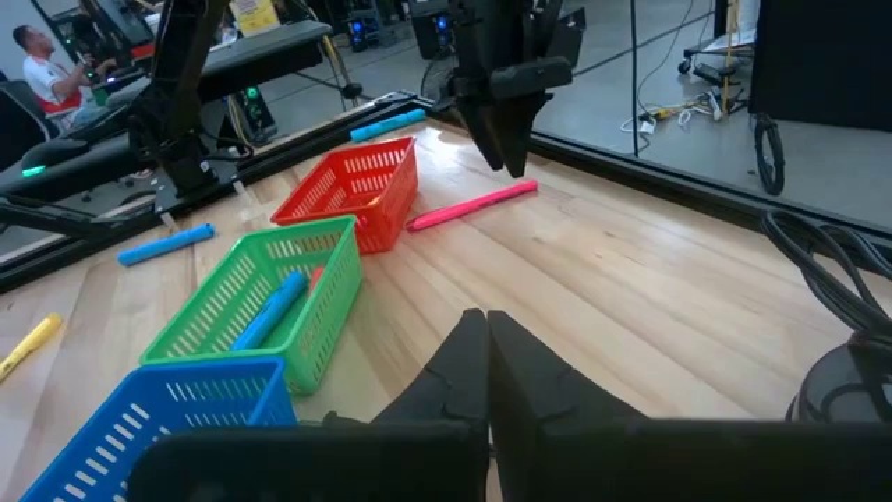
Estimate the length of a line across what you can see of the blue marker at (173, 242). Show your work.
Actual span ≈ 12.4 cm
Edge pixels: (118, 260), (214, 229)
Span in the image = √((214 - 118)² + (260 - 229)²) = 101 px
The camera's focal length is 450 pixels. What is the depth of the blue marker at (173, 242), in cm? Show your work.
Distance = focal length × actual span / span in the image = 450 × 12.4 / 101 = 55.2 cm
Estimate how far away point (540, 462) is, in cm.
6.3
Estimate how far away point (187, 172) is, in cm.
65.1
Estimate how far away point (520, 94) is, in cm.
33.4
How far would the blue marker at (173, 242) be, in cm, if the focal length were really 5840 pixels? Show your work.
Distance = focal length × actual span / span in the image = 5840 × 12.4 / 101 = 717.0 cm
